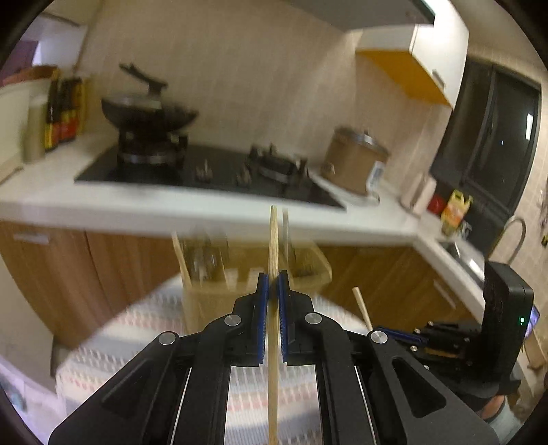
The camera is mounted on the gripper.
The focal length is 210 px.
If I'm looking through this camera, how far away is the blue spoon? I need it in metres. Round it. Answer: No blue spoon visible.
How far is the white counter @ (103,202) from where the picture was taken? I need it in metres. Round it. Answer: 0.28 m.
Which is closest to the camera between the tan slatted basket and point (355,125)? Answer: The tan slatted basket.
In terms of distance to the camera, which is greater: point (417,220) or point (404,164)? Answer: Point (404,164).
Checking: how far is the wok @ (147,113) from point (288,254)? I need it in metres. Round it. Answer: 0.42 m.
